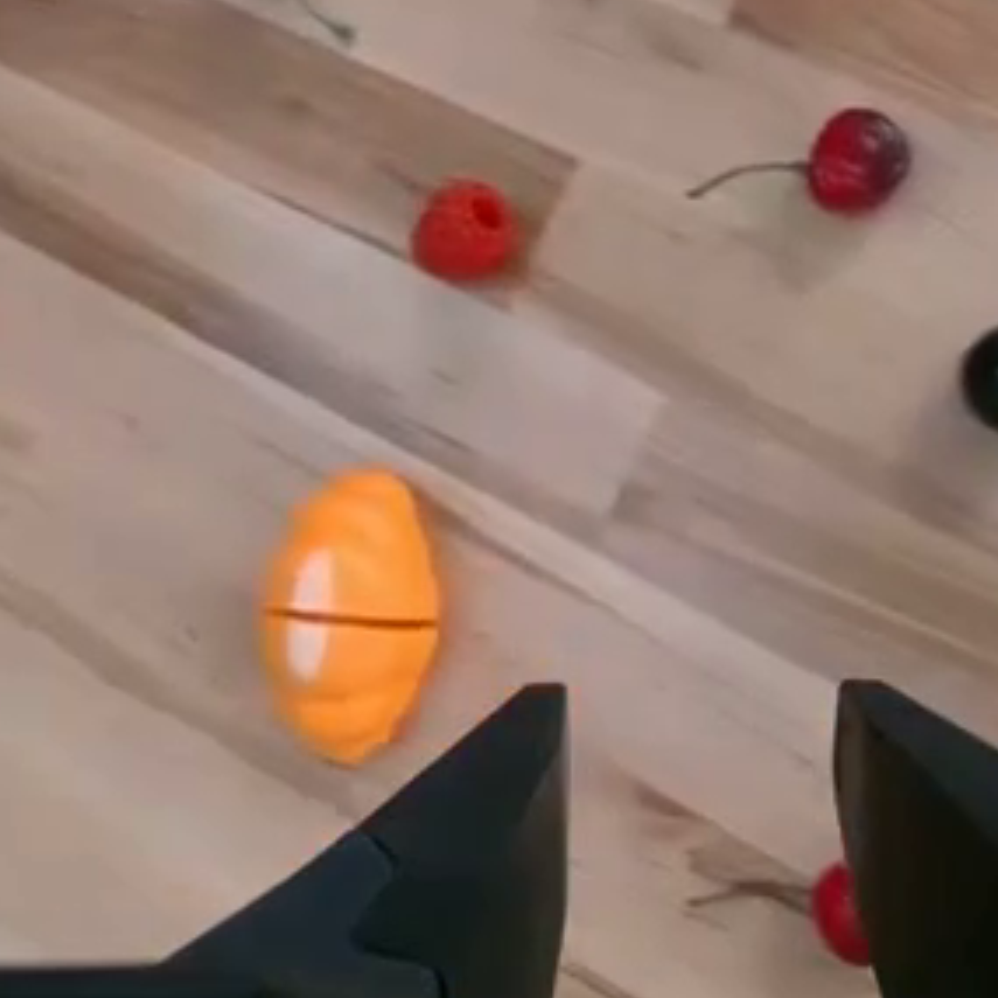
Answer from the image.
Operator: Is the orange toy fruit seen at (351, 597) small enough across to fit a 6 cm opening? (Y/N)
Robot: Y.
Operator: Could you tell me how long the orange toy fruit seen at (351, 597) is in the real world?
Robot: 7.2 cm.
Operator: Guess how far the orange toy fruit seen at (351, 597) is from the lens.
Robot: 27.2 cm.
